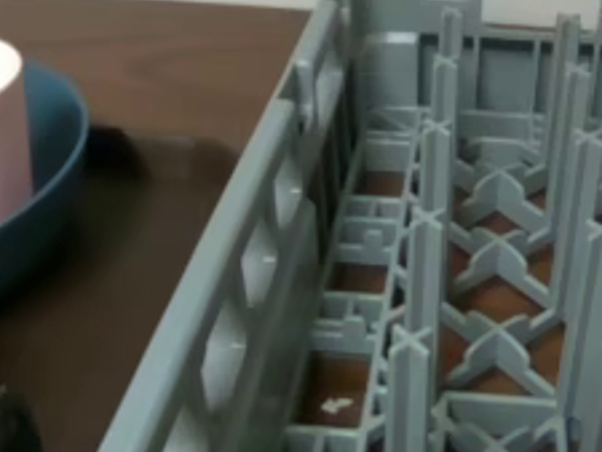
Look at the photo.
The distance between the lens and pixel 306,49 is 33.5 centimeters.
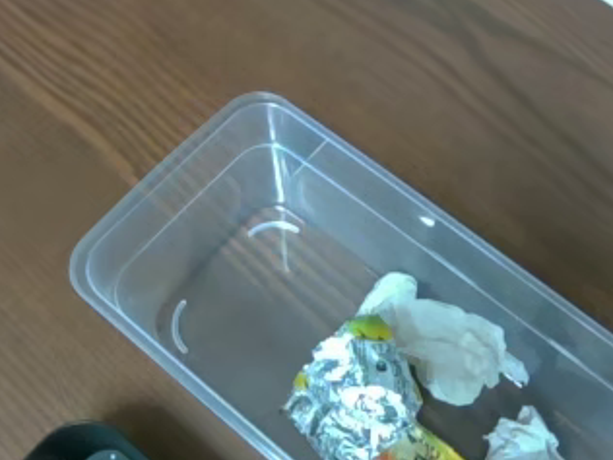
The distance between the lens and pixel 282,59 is 45.3 centimeters.
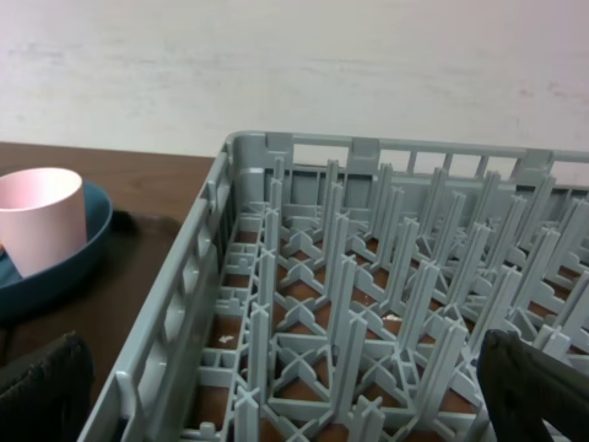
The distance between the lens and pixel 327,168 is 41.2 centimeters.
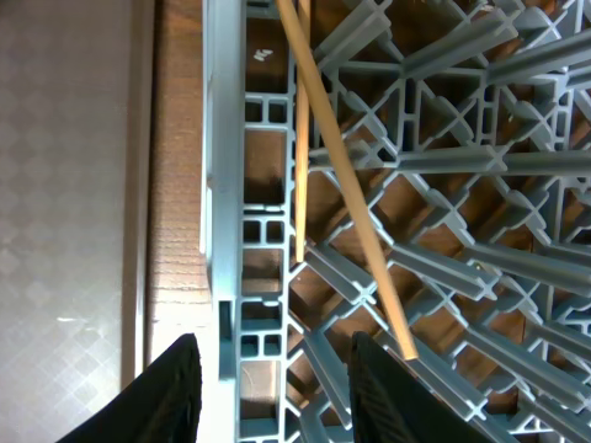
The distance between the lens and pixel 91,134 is 21.3 centimeters.
